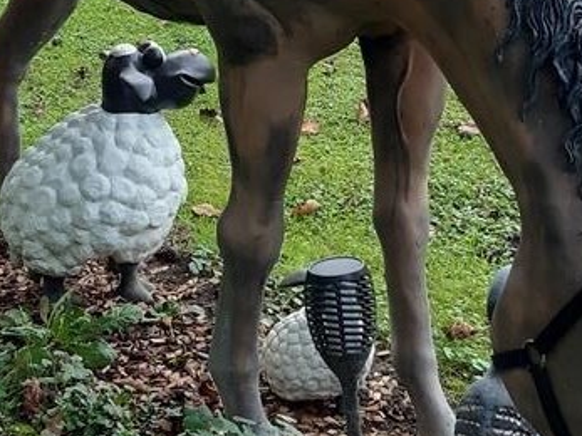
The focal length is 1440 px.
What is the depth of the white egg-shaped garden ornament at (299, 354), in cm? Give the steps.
Edge pixels: (271, 327), (363, 384)
Real span: about 30.8 cm
Span in the image = sqrt((363 - 271)^2 + (384 - 327)^2) = 108 px
Distance = focal length * real span / span in the image = 1440 * 30.8 / 108 = 410.7 cm
